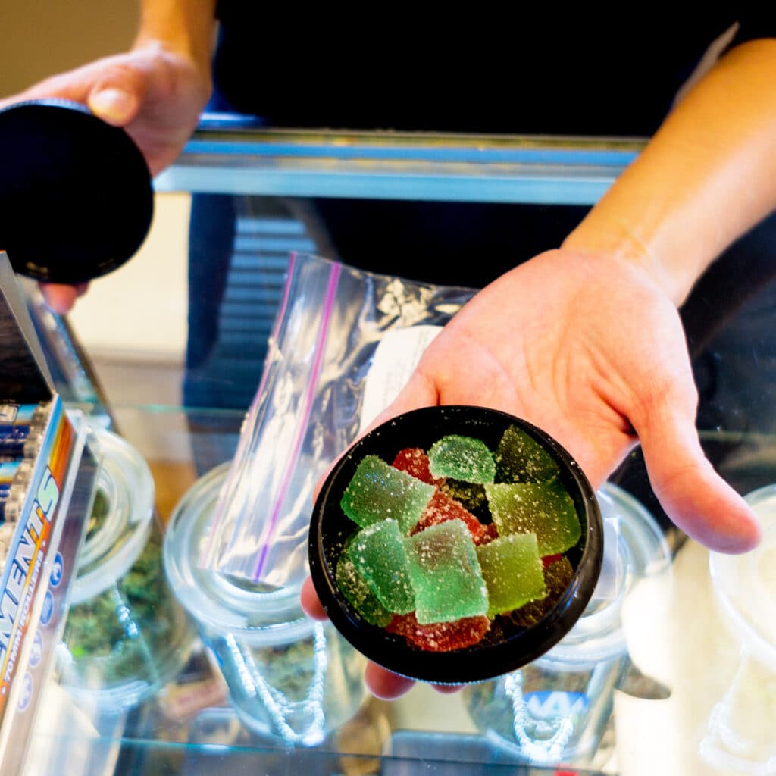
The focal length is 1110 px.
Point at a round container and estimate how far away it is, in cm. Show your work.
Location: (489, 648)
Edge pixels: (340, 459), (558, 639)
Size in pixels = √((558 - 340)² + (639 - 459)²) = 283 px
Actual size ≈ 9.0 cm
Depth = focal length · actual size / size in pixels = 1110 · 9.0 / 283 = 35.3 cm
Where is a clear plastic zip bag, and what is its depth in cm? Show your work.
Location: (317, 406)
Edge pixels: (228, 574), (384, 276)
Size in pixels = √((384 - 228)² + (574 - 276)²) = 336 px
Actual size ≈ 14.4 cm
Depth = focal length · actual size / size in pixels = 1110 · 14.4 / 336 = 47.6 cm
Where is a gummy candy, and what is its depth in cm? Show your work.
Location: (445, 574)
Edge pixels: (437, 525), (454, 619)
Size in pixels = √((454 - 437)² + (619 - 525)²) = 96 px
Actual size ≈ 3.1 cm
Depth = focal length · actual size / size in pixels = 1110 · 3.1 / 96 = 35.8 cm
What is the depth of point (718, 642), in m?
0.407
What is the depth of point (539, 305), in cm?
44.3
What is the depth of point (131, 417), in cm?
49.0
